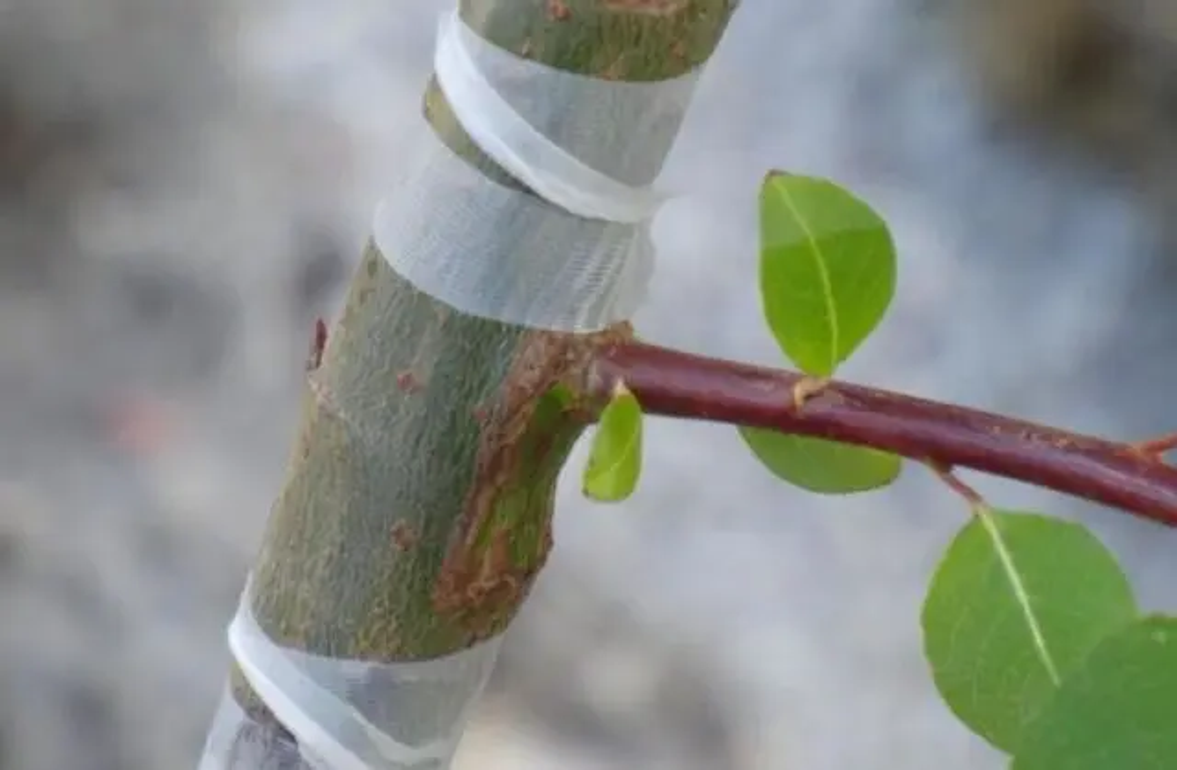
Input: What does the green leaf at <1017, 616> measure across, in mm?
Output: 21 mm
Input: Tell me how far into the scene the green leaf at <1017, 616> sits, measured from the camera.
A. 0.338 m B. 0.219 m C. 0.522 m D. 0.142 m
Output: B.
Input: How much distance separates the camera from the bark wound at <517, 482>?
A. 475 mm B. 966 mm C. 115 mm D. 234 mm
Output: D.
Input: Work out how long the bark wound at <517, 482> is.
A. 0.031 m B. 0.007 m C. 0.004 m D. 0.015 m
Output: A.
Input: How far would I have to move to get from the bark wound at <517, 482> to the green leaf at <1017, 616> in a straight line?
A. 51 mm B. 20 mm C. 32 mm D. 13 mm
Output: A.
